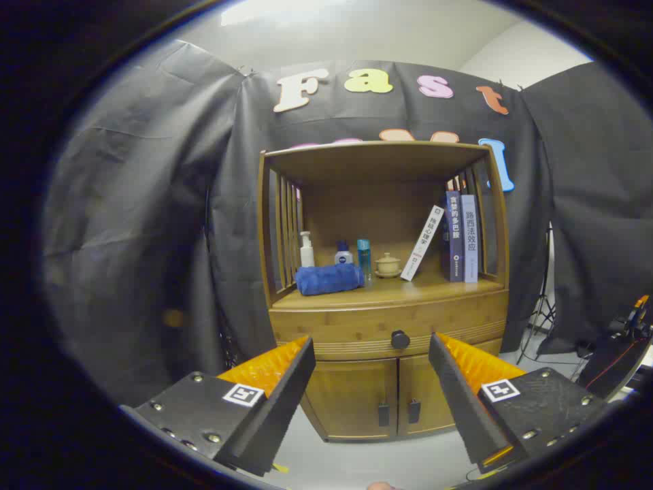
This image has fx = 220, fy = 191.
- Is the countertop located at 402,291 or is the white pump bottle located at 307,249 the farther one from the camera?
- I think the white pump bottle.
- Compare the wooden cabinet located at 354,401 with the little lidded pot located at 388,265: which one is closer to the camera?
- Going with the wooden cabinet.
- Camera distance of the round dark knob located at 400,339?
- Its depth is about 37.4 cm.
